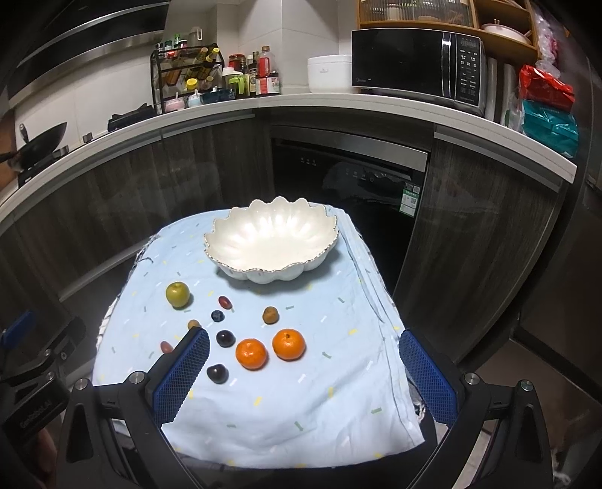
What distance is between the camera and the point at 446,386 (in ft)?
0.201

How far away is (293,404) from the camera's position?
0.254m

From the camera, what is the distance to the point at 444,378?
0.212 feet

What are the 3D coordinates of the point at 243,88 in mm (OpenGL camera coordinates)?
(-260, 744, -783)

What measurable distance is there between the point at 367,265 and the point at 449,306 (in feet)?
1.081

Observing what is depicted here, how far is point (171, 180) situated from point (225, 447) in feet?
2.440

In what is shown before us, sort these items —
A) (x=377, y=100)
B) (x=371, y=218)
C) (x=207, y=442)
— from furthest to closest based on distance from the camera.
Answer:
(x=371, y=218) → (x=377, y=100) → (x=207, y=442)

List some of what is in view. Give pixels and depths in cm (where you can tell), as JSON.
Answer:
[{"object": "green apple", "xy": [178, 294], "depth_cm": 37.2}, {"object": "light blue cloth", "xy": [301, 406], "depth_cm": 25.2}, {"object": "dishwasher", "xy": [350, 177], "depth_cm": 63.2}, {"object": "microwave", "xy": [418, 64]}, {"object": "white scalloped bowl", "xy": [272, 241], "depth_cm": 54.2}]

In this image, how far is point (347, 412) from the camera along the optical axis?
0.240 meters

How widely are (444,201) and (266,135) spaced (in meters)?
0.679

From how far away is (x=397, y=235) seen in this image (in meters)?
0.608

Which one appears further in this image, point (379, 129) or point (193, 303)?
point (379, 129)

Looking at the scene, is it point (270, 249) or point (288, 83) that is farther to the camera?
point (288, 83)

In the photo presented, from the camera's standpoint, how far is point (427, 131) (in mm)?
398

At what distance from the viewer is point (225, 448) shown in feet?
0.678

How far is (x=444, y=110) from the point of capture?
320mm

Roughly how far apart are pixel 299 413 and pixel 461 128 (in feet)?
1.799

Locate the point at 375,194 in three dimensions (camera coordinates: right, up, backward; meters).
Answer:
(0.197, 0.178, -0.597)
